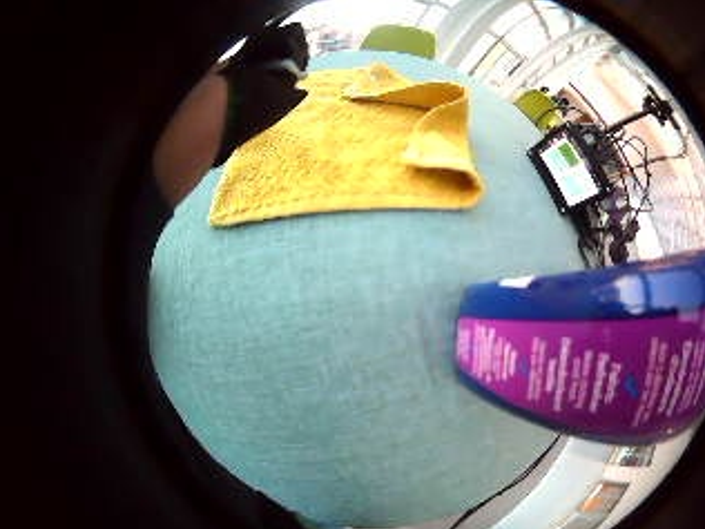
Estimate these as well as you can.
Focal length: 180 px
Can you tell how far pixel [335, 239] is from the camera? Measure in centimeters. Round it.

I'd estimate 13 centimeters.

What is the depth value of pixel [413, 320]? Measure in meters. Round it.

It's about 0.11 meters away.

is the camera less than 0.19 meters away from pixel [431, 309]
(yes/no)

Yes

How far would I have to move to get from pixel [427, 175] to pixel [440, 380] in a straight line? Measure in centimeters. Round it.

17 centimeters

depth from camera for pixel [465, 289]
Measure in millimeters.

Close to 117 millimeters.

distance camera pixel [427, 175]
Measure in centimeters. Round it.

14 centimeters, roughly.

